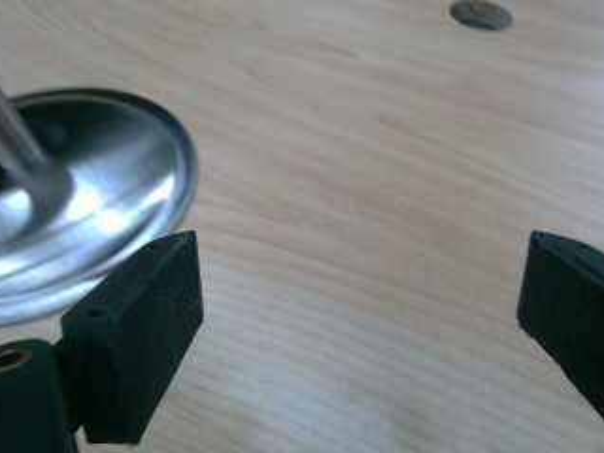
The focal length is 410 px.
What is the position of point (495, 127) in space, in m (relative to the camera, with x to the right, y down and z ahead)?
(0.115, -0.059, 0.236)

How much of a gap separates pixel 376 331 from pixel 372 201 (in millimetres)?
68

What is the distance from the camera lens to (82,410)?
0.07 metres

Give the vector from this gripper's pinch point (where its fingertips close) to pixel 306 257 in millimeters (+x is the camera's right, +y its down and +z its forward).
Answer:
(-13, 8, 73)

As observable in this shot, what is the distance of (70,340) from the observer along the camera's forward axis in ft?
0.21

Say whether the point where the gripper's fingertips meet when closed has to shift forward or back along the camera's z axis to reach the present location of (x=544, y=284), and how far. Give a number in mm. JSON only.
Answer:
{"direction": "back", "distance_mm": 25}

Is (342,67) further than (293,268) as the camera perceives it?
Yes

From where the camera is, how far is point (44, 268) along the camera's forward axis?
0.18m

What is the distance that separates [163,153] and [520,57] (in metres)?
0.25

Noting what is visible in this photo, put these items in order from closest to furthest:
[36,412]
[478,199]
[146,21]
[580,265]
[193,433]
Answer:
[36,412] < [580,265] < [193,433] < [478,199] < [146,21]

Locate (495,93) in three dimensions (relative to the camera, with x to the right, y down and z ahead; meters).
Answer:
(0.124, -0.085, 0.255)

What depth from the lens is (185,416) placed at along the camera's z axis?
0.15 metres

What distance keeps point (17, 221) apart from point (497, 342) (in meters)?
0.21

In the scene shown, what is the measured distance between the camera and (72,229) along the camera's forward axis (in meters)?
0.19

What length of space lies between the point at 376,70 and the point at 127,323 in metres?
0.24

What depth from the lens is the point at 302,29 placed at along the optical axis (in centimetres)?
29.6

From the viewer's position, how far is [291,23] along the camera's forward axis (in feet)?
0.99

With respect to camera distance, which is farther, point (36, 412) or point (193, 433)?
point (193, 433)

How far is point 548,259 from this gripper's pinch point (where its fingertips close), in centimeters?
4.6

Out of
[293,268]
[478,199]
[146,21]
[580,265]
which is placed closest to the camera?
[580,265]

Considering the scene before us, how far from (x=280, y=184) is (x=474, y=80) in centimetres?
15.4

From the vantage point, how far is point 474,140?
0.753ft

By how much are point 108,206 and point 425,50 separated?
0.23 metres

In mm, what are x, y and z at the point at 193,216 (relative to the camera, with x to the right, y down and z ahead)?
(-51, -5, 198)

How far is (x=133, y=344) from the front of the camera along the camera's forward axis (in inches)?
2.78

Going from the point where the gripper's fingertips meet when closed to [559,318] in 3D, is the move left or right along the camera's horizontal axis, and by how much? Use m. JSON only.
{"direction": "right", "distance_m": 0.039}

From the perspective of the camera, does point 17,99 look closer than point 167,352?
No
